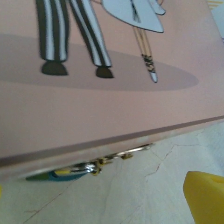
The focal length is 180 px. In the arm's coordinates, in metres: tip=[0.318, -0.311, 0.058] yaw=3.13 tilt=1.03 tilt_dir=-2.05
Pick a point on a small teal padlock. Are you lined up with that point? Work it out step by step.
Small teal padlock: at (51, 176)
Where the gripper would land if lowered straight down: (57, 184)
Offset right in the image ≈ -0.004 m
Offset up in the image ≈ 0.005 m
Image right, in the arm's axes = (cos(yaw), sin(yaw)) = (cos(3.13), sin(3.13)) = (-1.000, 0.012)
Image up, in the arm's axes = (-sin(yaw), cos(yaw)) = (-0.012, -1.000)
Move = offset right × image right + offset up × image up = -0.004 × (-1.000, 0.012) + 0.005 × (-0.012, -1.000) = (0.004, -0.005) m
Target = tip + move = (0.318, -0.311) + (0.004, -0.005) = (0.322, -0.316) m
Length of the move = √(0.004² + (-0.005)²) = 0.006 m
Lined up (within 0.02 m)? 0.006 < 0.02, so yes
